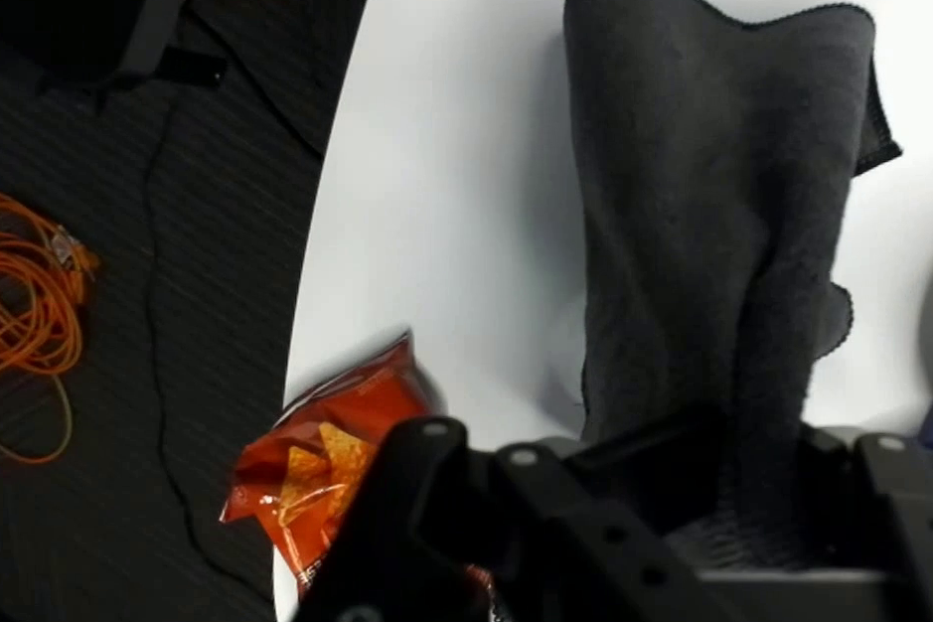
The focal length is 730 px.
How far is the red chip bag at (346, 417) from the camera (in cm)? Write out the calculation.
Actual size ≈ 11.4 cm
Edges: (265, 532), (406, 334)
Size in pixels = sqrt((406 - 265)^2 + (532 - 334)^2) = 243 px
Depth = focal length * actual size / size in pixels = 730 * 11.4 / 243 = 34.2 cm
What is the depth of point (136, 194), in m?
1.23
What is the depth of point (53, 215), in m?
1.26
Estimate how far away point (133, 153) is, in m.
1.21
